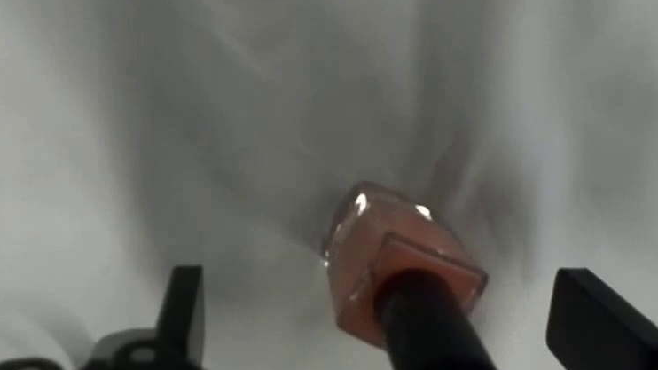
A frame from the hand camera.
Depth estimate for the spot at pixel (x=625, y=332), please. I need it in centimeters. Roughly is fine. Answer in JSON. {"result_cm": 13}
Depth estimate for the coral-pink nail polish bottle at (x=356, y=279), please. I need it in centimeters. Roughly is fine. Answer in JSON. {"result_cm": 15}
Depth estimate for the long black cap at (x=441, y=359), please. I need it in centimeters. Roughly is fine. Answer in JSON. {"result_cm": 11}
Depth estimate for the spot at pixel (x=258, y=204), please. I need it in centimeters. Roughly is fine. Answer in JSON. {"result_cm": 18}
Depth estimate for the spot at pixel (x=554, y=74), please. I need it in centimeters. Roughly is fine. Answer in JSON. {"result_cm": 18}
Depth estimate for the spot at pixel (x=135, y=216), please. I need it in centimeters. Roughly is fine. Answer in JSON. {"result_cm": 18}
